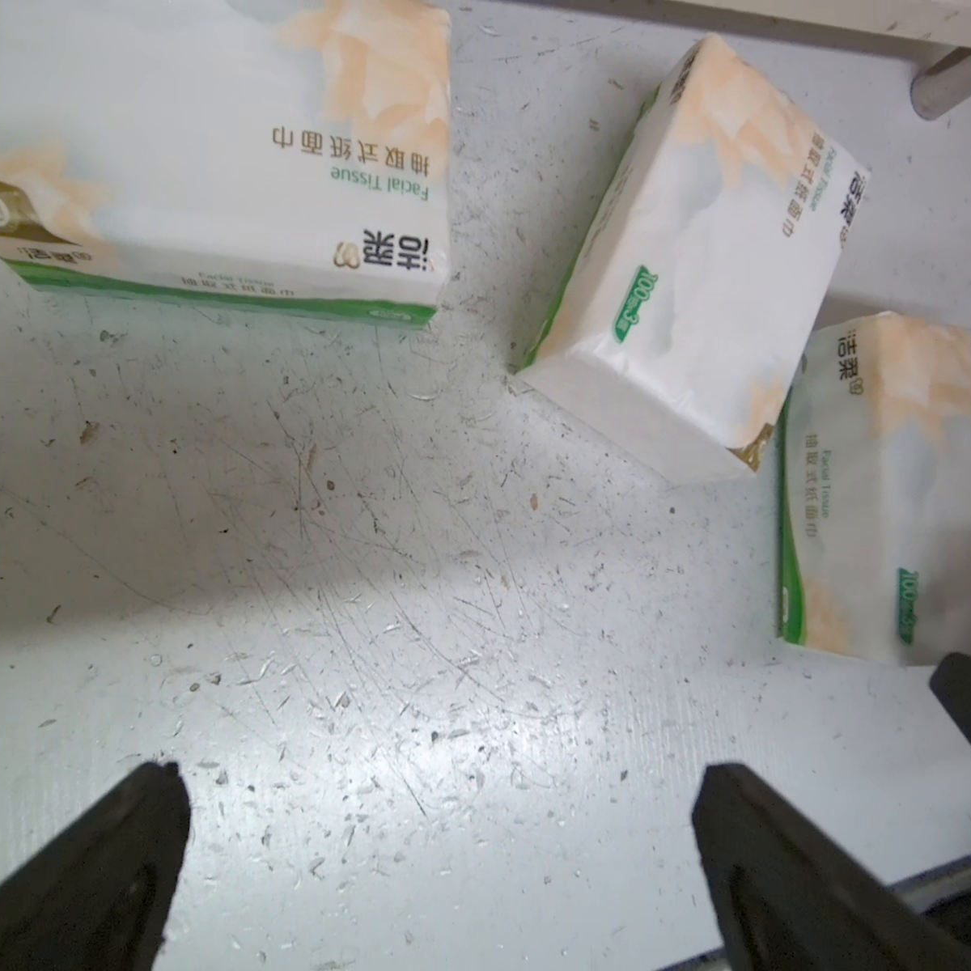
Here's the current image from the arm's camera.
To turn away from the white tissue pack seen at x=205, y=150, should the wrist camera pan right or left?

right

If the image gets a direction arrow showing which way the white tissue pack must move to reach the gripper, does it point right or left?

right

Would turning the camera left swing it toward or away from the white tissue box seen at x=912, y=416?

away from

